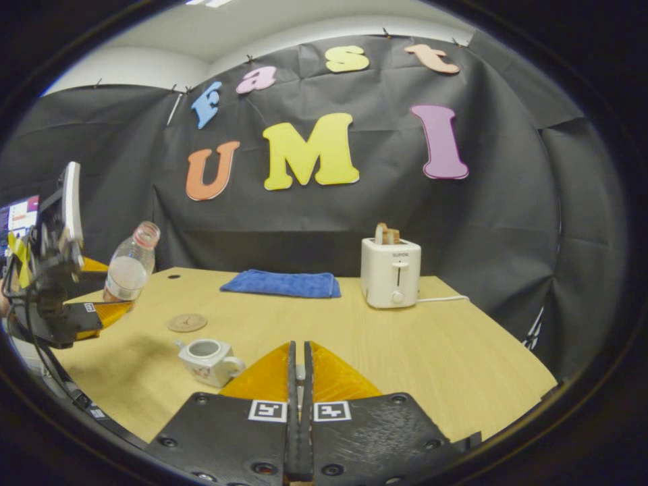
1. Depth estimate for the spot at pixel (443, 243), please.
607 millimeters
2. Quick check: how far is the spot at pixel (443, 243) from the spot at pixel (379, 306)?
333 millimeters
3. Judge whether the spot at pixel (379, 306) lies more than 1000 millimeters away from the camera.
nope
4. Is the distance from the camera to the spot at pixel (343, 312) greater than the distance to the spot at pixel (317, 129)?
nope
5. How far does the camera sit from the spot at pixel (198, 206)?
843 millimeters
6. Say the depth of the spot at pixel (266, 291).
575 millimeters
